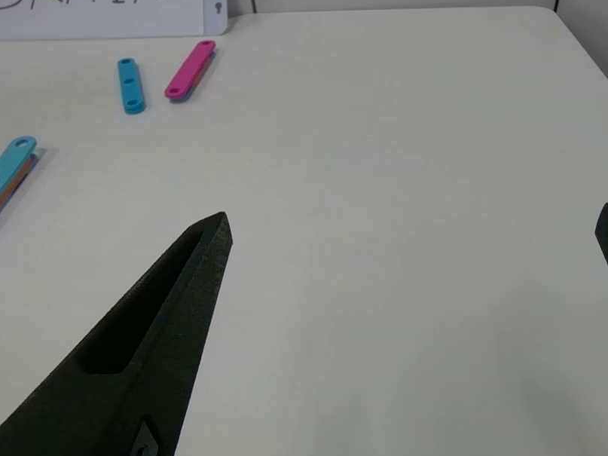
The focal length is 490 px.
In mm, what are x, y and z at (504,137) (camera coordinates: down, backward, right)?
(-76, -394, 167)

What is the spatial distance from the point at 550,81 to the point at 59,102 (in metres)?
0.483

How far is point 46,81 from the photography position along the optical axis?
0.562 m

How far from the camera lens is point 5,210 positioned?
39.3 centimetres

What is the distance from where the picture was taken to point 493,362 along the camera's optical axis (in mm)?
237

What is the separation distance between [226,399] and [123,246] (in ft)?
0.482

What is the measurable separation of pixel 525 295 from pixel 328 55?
0.374 metres

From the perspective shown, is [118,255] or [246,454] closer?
[246,454]

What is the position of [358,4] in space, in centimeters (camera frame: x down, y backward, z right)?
(-29.0, -64.3, 7.2)

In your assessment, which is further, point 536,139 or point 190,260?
point 536,139

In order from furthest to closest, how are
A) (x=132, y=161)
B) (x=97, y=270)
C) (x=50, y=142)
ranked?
(x=50, y=142) > (x=132, y=161) > (x=97, y=270)

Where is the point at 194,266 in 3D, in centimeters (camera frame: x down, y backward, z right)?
(0.8, -10.9, -2.3)

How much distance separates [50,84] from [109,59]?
0.228 feet

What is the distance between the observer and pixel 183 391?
3.93 inches

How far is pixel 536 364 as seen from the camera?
0.232 m

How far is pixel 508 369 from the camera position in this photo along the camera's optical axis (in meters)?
0.232

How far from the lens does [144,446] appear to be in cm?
8.4

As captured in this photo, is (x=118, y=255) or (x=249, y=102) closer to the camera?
(x=118, y=255)

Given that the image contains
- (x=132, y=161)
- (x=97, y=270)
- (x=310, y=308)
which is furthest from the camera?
(x=132, y=161)

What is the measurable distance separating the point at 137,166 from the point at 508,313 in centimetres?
30.8

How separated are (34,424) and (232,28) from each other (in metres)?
0.622

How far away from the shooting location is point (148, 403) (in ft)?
0.283

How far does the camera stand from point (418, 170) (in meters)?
0.370
